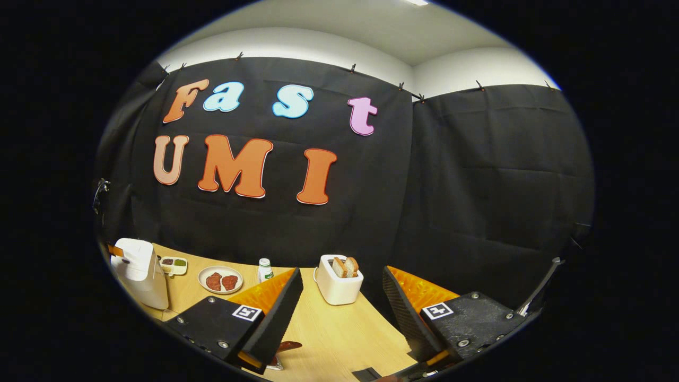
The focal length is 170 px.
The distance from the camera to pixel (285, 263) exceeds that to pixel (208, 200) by 16.3 centimetres.
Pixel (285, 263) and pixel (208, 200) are 54.9 centimetres apart.
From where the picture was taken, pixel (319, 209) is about 82.9 centimetres away.
